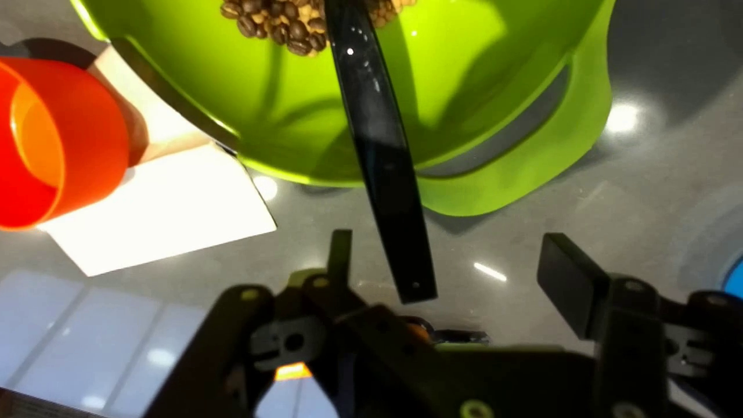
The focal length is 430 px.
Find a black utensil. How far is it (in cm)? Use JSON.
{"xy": [386, 157], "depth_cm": 17.0}
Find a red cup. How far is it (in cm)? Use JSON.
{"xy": [87, 146], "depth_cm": 21.6}
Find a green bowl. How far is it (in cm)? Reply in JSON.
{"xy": [464, 198], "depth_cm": 19.2}
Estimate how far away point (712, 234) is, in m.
0.304
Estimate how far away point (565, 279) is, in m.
0.144
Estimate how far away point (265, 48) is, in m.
0.217
